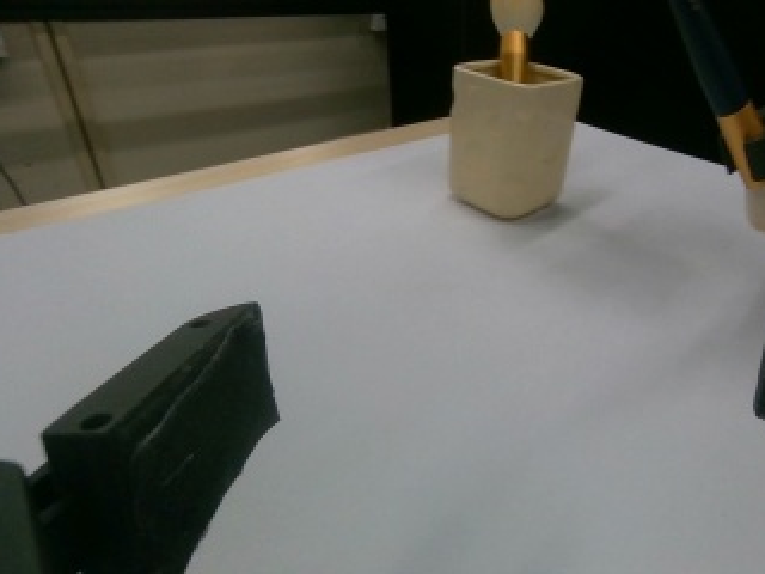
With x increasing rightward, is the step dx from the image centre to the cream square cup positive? Yes
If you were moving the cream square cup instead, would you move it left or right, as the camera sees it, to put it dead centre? Left
